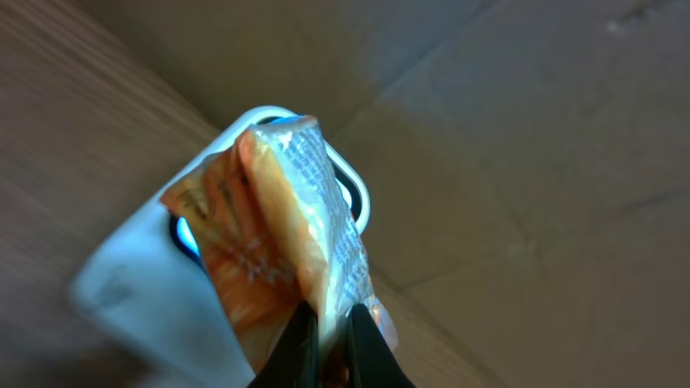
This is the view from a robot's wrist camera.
Does the spot at pixel x=414, y=54 fall at a range of less than 10 centimetres from the camera?
Answer:
nope
The spot at pixel x=106, y=30 — depth (cm)? Roughly is fine. Leave out the unit.
Answer:
24
How far is the spot at pixel x=101, y=303 from where the picture was taken (cm)? Roughly is fine. Leave out the unit.
Answer:
16
Depth estimate for the spot at pixel x=93, y=24, please. Measure in cm. Roughly is fine. Leave out the unit.
Answer:
24
How far is the spot at pixel x=93, y=24 to the spot at pixel x=101, y=303 (cm)? Roughly is fine. Leave out the unit.
Answer:
19
How far does the camera sit from the spot at pixel x=214, y=354 (cm)? Roughly is fine. Leave out the unit.
Answer:
16
I'd like the distance from the camera to the spot at pixel x=436, y=237. Measure in cm. Roughly is fine. Leave out the unit.
Answer:
27
How far back from the lens is the spot at pixel x=649, y=336 (cm)? Roughly is fine. Leave out the unit.
Answer:
26
